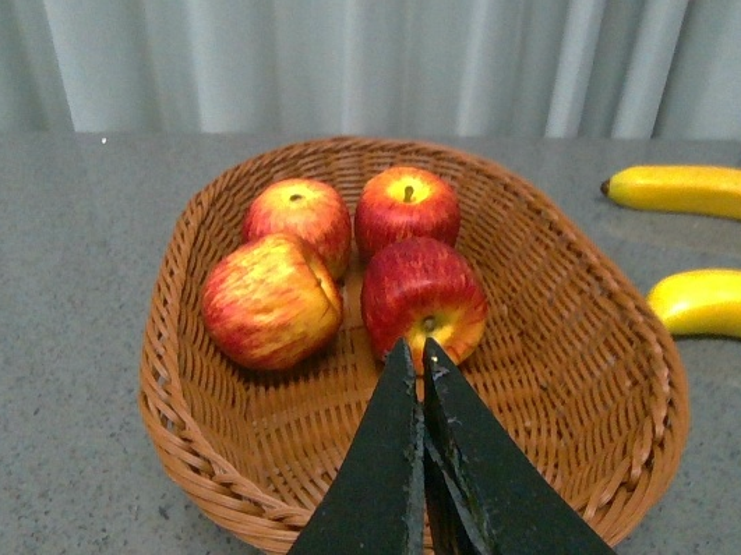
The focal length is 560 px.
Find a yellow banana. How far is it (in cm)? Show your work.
Pixel: (731, 303)
Edges: (722, 333), (733, 270)
Size in the image = √((733 - 722)² + (333 - 270)²) = 64 px
True size ≈ 4.0 cm
Depth = focal length · true size / size in the image = 560 · 4.0 / 64 = 35.0 cm
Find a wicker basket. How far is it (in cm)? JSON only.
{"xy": [575, 366], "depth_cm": 28.4}
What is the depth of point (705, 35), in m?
0.608
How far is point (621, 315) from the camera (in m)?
0.271
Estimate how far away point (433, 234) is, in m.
0.329
